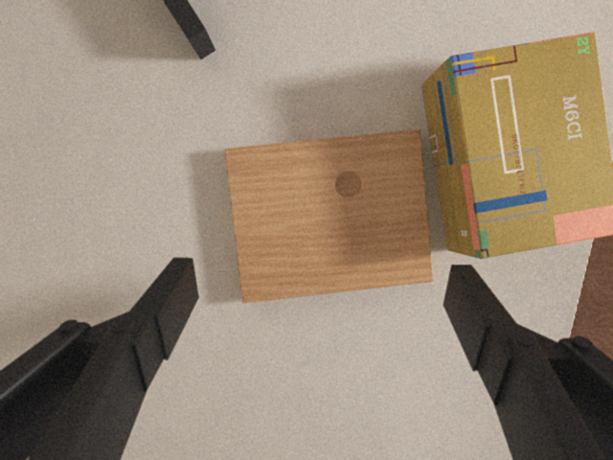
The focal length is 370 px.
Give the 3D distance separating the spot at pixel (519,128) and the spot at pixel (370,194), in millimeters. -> ~75 mm
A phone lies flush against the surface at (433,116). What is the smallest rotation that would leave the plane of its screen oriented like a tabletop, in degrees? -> ~90 degrees
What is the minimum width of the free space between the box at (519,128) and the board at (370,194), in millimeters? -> ~8 mm
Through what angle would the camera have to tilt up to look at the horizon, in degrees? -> ~86 degrees
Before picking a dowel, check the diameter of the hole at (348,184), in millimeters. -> ~14 mm
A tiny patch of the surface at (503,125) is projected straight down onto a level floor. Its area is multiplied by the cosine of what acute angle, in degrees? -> ~0 degrees
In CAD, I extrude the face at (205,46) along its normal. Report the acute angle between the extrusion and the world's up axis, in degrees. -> ~90 degrees
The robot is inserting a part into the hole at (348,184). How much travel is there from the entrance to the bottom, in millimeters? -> ~3 mm
